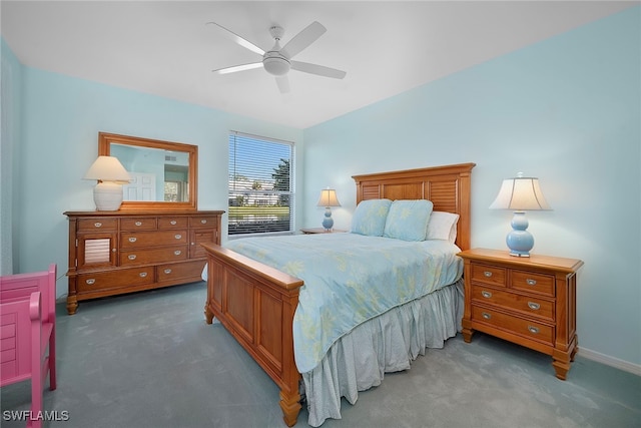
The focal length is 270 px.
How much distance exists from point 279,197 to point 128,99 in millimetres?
2636

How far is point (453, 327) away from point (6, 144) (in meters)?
4.36

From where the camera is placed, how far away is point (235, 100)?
380 cm

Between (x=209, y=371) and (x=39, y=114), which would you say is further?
(x=39, y=114)

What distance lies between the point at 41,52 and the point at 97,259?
6.98ft

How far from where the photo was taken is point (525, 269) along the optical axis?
2006 mm

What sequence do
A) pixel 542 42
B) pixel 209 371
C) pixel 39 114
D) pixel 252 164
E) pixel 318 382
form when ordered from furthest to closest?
pixel 252 164
pixel 39 114
pixel 542 42
pixel 209 371
pixel 318 382

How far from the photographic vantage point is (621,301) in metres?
1.99

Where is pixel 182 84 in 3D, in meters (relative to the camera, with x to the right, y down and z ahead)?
(-1.71, -1.60, 3.30)

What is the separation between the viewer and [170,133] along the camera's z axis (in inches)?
150

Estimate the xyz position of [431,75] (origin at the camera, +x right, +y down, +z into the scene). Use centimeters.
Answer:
(124, -155, 299)

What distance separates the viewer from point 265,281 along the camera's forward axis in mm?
1614

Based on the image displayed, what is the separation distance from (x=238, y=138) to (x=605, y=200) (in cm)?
446

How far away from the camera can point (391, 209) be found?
303cm

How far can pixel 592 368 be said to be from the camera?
1961mm

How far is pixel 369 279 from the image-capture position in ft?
5.80

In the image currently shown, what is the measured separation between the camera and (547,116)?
2312mm

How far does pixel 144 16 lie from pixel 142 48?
531 mm

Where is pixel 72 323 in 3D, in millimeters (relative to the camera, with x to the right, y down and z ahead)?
(-2392, 1053, 2566)

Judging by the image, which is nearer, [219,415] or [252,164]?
[219,415]

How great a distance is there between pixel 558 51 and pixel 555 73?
0.18 m

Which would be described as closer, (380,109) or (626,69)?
(626,69)

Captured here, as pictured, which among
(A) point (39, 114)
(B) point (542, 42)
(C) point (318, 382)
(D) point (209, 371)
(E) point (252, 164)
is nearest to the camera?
(C) point (318, 382)
